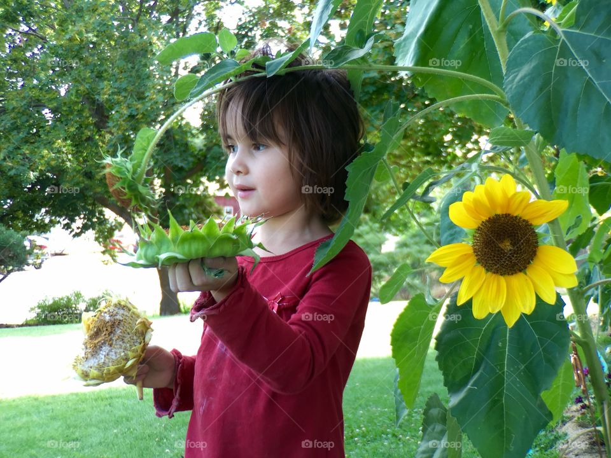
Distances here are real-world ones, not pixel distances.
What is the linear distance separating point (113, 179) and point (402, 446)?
1.59 meters

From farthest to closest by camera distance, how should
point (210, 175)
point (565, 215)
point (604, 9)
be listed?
point (210, 175) > point (565, 215) > point (604, 9)

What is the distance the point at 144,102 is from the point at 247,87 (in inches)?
94.5

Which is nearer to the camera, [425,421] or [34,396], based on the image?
[425,421]

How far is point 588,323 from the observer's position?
0.52 m

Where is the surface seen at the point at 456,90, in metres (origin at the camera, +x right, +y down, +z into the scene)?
(0.14, -0.13, 0.60)

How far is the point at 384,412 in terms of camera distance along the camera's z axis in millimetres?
2195

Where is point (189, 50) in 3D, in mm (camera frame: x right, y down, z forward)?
(-90, -140, 519)

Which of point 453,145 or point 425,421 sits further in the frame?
point 453,145

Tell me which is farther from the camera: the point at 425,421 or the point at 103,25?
the point at 103,25

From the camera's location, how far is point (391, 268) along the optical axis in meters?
3.27

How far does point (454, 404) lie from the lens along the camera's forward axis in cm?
47

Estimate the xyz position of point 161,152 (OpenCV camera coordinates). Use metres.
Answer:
(-0.70, -0.37, 3.22)

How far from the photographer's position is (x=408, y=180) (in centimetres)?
270

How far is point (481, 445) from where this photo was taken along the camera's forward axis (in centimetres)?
47

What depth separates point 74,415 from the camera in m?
2.32

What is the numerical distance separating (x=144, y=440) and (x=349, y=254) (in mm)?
1648

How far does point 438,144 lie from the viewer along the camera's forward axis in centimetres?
279

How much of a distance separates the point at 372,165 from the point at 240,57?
0.49 feet

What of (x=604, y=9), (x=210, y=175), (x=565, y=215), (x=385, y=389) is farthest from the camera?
(x=210, y=175)

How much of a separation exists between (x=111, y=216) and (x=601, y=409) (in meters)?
3.55

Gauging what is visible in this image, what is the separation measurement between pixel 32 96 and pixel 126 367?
2863mm

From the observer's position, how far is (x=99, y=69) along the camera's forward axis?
3096 millimetres
